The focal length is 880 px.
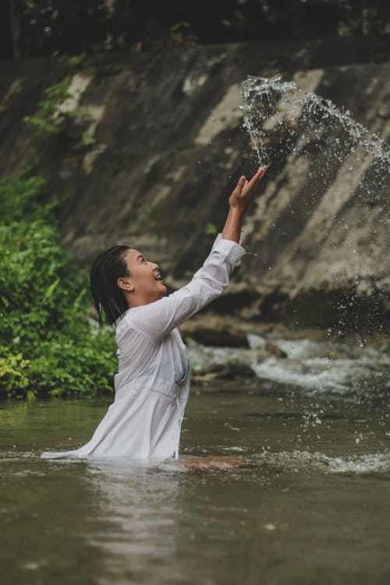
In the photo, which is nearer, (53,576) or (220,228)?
(53,576)

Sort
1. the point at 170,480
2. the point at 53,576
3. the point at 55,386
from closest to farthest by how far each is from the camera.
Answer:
the point at 53,576 < the point at 170,480 < the point at 55,386

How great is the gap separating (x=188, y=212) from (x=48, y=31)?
8.83 m

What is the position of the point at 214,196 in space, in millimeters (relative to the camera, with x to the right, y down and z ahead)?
(316, -1520, 13953)

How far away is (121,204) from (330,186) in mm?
3823

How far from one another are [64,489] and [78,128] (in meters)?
13.4

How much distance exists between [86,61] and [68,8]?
1.72m

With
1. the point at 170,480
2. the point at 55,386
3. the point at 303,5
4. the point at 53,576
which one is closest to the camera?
the point at 53,576

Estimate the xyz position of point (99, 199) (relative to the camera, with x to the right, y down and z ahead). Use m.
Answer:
(-1.66, -1.62, 15.28)

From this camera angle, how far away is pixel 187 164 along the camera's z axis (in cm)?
1468

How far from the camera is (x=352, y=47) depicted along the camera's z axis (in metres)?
15.4

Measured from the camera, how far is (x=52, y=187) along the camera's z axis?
16234mm

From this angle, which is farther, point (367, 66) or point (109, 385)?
point (367, 66)

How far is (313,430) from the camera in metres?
6.90

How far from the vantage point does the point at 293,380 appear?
34.6 feet

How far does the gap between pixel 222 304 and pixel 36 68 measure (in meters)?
9.09

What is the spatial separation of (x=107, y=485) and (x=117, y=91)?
45.0ft

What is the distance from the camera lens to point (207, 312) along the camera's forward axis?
503 inches

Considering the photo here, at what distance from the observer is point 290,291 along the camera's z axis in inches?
484

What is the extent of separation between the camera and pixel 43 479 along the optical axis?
4.52 meters

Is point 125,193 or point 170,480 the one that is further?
point 125,193

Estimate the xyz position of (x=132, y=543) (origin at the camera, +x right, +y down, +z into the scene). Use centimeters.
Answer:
(-23, 94, 328)

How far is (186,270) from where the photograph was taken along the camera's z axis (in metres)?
13.1
